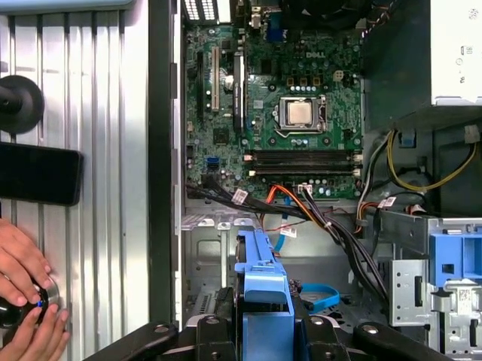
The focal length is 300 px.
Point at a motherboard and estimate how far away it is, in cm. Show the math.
Pixel: (273, 97)
Edge pixels: (185, 112), (361, 112)
Size in the image = 361 − 185 = 176 px
True size ≈ 24.4 cm
Depth = focal length × true size / size in the image = 300 × 24.4 / 176 = 41.6 cm
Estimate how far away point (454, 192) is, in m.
0.379
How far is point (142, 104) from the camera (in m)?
0.430
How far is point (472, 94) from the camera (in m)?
0.273
